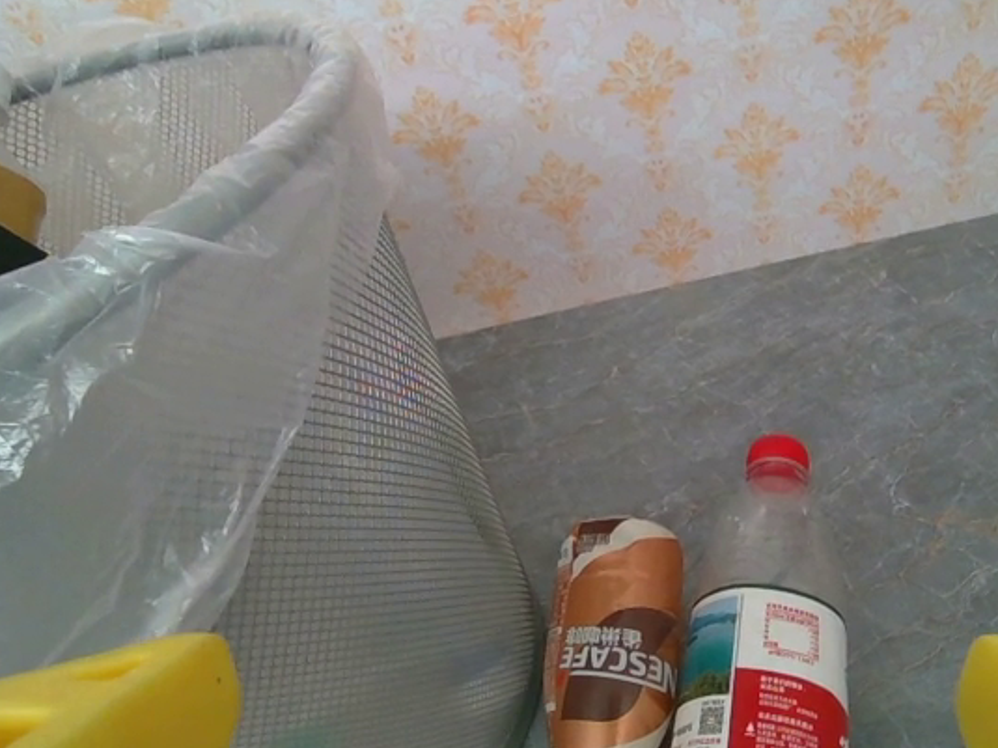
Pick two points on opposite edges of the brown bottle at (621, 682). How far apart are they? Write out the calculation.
True size: about 5.3 cm
Opposite edges: (547, 682), (676, 682)
Size in pixels = 676 - 547 = 129 px
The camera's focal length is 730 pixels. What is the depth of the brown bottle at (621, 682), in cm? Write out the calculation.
Depth = focal length * true size / size in pixels = 730 * 5.3 / 129 = 30.0 cm
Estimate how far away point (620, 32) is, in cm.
45.6
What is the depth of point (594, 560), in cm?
32.7
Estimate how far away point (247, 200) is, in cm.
15.0
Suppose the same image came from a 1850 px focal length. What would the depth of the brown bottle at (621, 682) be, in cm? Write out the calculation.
Depth = focal length * true size / size in pixels = 1850 * 5.3 / 129 = 76.0 cm
